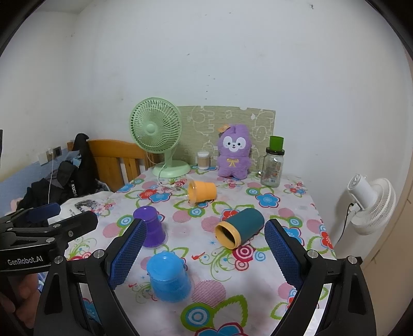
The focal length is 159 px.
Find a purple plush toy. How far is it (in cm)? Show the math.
Position in the image: (233, 153)
Endpoints: (234, 124), (234, 178)
Apparent span = 178 - 124 = 54 px
True span ~ 22.8 cm
Depth = focal length * true span / apparent span = 159 * 22.8 / 54 = 67.1 cm
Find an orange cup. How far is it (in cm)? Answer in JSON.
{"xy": [203, 191], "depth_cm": 46.0}
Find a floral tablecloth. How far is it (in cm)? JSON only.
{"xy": [258, 279], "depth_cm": 24.4}
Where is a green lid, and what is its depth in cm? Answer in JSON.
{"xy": [276, 143], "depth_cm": 51.5}
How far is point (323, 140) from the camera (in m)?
0.567
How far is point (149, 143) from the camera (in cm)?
57.1
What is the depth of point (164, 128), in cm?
53.7
